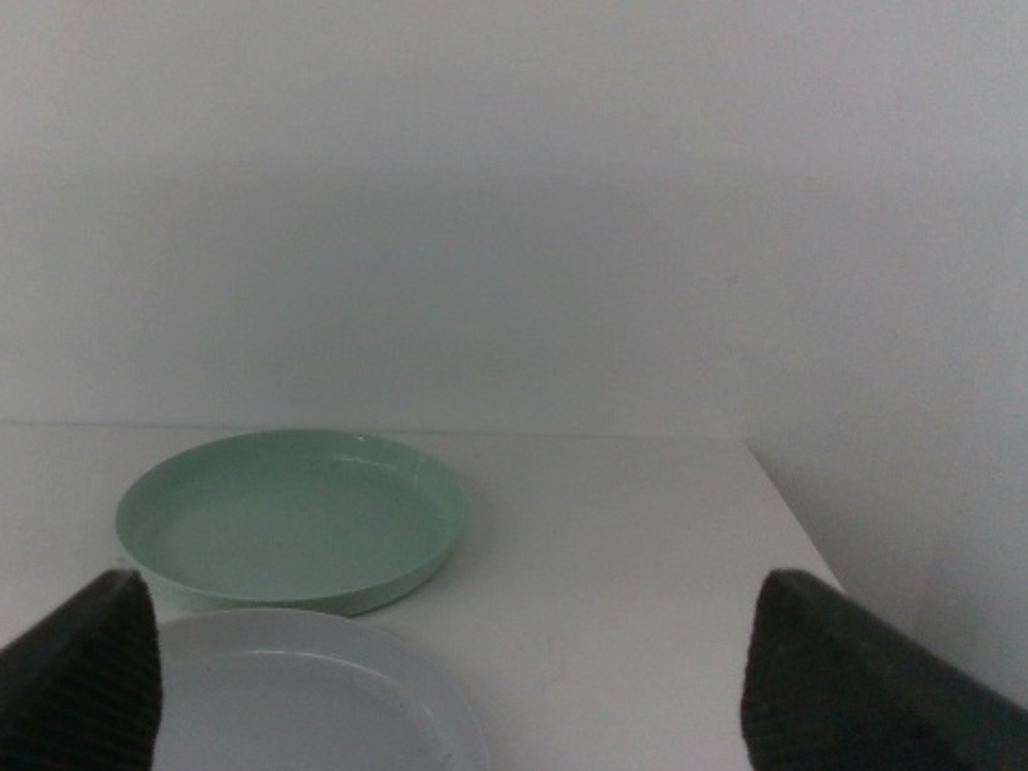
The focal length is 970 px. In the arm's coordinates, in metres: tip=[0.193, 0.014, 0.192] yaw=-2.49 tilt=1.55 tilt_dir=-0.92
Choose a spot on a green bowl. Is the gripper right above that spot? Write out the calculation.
Green bowl: at (290, 521)
Going straight down, the gripper lands: below the image
Offset right in the image ≈ -0.061 m
Offset up in the image ≈ 0.379 m
Image right, in the arm's axes = (cos(yaw), sin(yaw)) = (cos(-2.49), sin(-2.49)) = (-0.795, -0.606)
Image up, in the arm's axes = (-sin(yaw), cos(yaw)) = (0.606, -0.795)
Move = offset right × image right + offset up × image up = -0.061 × (-0.795, -0.606) + 0.379 × (0.606, -0.795) = (0.278, -0.264) m
New position = tip + move = (0.193, 0.014) + (0.278, -0.264) = (0.471, -0.250) m
Length of the move = √(0.278² + (-0.264)²) = 0.383 m
Lined up (within 0.02 m)? 0.383 ≥ 0.02, so no
